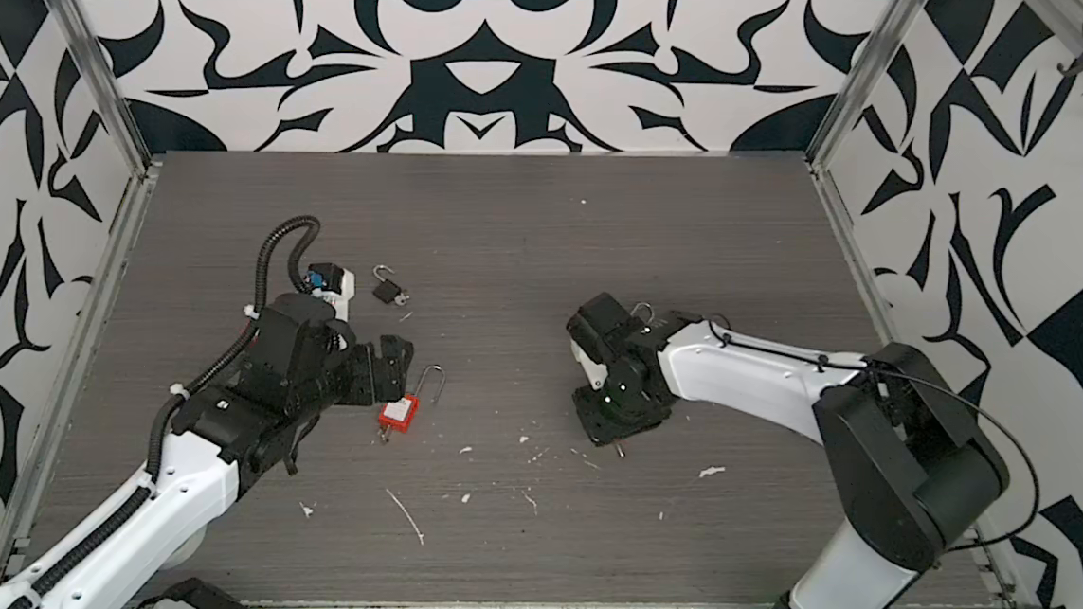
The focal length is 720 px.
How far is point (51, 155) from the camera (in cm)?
104.0
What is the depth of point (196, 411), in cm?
58.1
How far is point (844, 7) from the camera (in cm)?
107.2
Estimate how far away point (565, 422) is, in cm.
93.8
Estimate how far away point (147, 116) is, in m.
1.232
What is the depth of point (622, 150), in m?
1.291
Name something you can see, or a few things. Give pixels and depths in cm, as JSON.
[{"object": "small black padlock", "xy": [387, 290], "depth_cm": 106.6}]
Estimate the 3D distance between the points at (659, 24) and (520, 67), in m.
0.223
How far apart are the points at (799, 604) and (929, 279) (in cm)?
58.0
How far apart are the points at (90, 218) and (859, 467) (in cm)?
110.4
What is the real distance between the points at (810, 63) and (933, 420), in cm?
81.2
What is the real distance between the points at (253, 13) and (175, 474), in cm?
75.7
